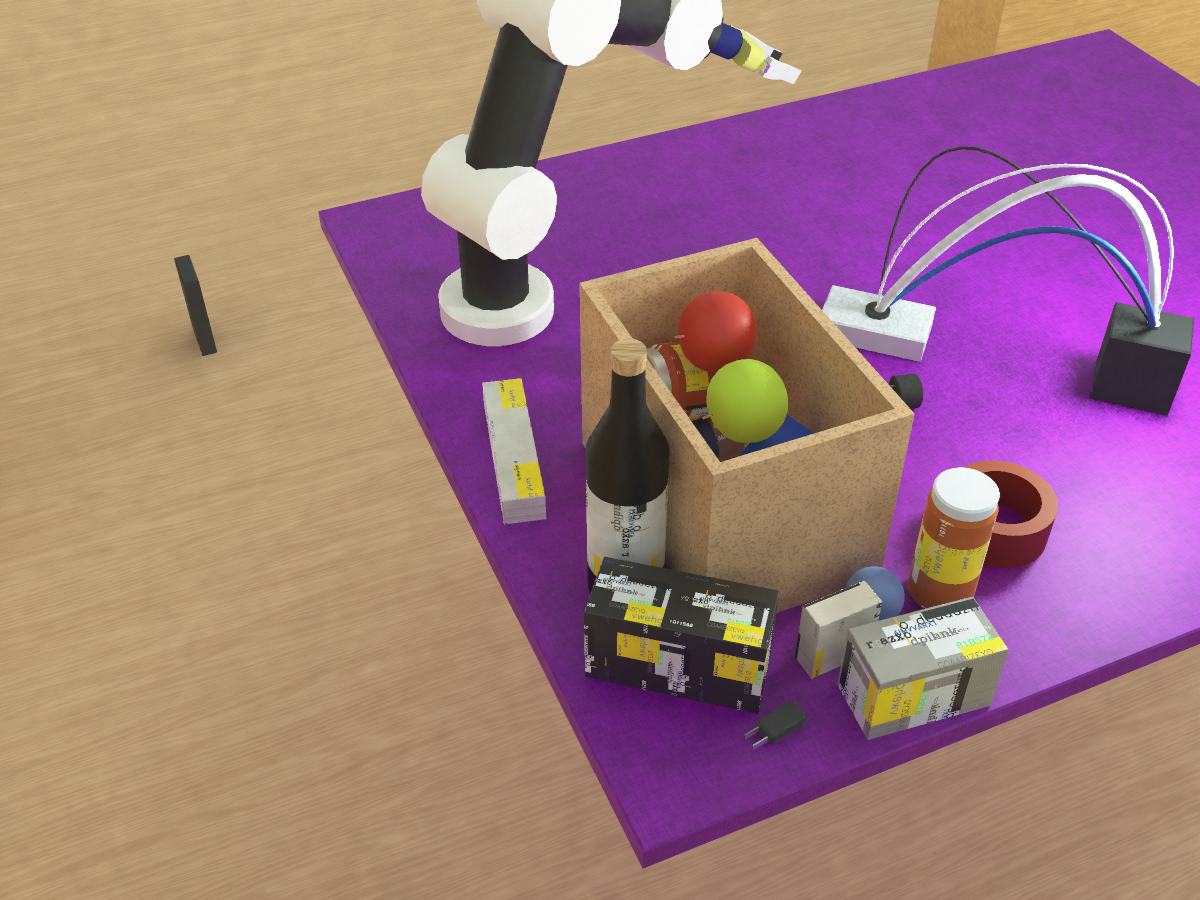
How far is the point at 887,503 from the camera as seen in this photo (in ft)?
4.149

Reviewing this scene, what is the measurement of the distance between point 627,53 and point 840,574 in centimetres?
312.3

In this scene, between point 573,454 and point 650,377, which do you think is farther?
point 573,454

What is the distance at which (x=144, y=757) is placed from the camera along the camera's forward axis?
2.277 meters

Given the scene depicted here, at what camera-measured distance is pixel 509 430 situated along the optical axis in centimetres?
145.1

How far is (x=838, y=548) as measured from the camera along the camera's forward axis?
128.0 centimetres

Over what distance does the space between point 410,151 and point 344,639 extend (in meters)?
1.718

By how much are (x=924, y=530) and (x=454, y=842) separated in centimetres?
118.9

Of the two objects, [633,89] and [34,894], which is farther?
[633,89]

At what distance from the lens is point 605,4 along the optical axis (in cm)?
143.8

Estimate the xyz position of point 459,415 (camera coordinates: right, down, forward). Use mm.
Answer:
(-160, -39, 1523)

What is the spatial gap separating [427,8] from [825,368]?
11.274 feet

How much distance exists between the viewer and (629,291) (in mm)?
1354

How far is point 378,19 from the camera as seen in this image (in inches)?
169.37

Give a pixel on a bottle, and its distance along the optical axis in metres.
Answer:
[626, 471], 1.180 metres

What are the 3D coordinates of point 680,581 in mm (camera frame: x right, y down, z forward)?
(73, 119, 1214)

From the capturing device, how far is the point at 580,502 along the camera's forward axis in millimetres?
1421
